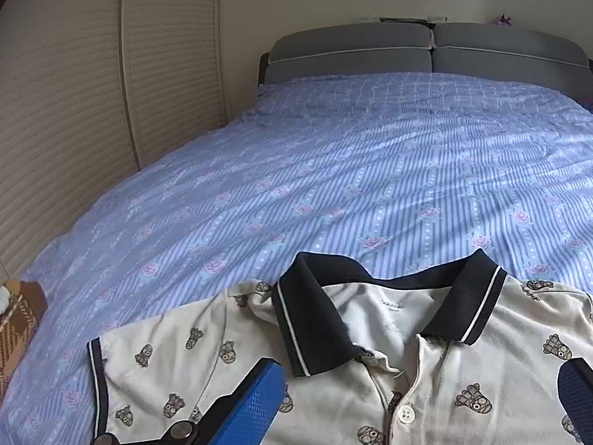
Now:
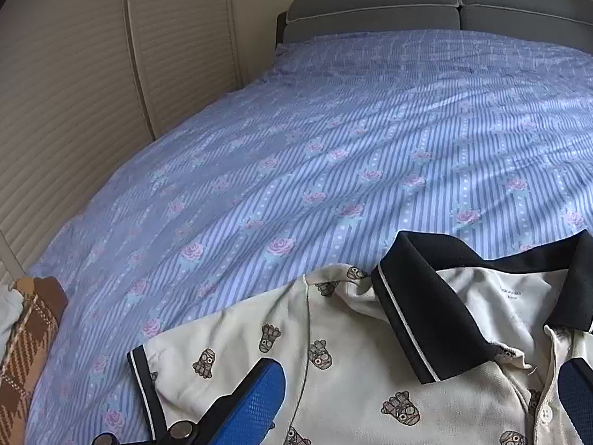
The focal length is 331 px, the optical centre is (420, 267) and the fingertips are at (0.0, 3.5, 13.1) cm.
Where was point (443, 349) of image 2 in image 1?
[315, 350]
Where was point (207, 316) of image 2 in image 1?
[151, 318]
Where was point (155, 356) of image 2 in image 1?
[107, 346]
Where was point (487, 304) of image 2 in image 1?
[365, 314]
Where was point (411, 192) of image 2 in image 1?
[329, 222]
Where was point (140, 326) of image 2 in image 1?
[101, 326]
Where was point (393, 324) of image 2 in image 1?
[281, 328]
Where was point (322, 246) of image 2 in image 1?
[246, 266]
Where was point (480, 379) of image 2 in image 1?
[346, 377]
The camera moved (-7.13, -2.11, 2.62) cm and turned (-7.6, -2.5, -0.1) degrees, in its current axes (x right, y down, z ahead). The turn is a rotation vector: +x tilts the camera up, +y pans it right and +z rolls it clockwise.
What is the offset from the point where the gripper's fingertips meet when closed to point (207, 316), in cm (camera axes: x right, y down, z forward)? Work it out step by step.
Same point in image 1: (151, 318)
Lens distortion: too large to triangulate
Estimated depth ~ 20.6 cm
Right of the camera ~ -15.7 cm
Down from the camera ~ 3.6 cm
Offset = (right, down, depth) - fingertips = (-15.7, 3.6, 20.6) - (0.0, 3.5, 13.1) = (-15.7, 0.1, 7.5) cm
Between the fingers? no
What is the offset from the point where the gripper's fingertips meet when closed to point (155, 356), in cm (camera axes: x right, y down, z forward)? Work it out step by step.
Same point in image 1: (107, 346)
Lens distortion: too large to triangulate
Estimated depth ~ 17.3 cm
Right of the camera ~ -19.0 cm
Down from the camera ~ 6.3 cm
Offset = (right, down, depth) - fingertips = (-19.0, 6.3, 17.3) - (0.0, 3.5, 13.1) = (-19.0, 2.8, 4.2) cm
Between the fingers? no
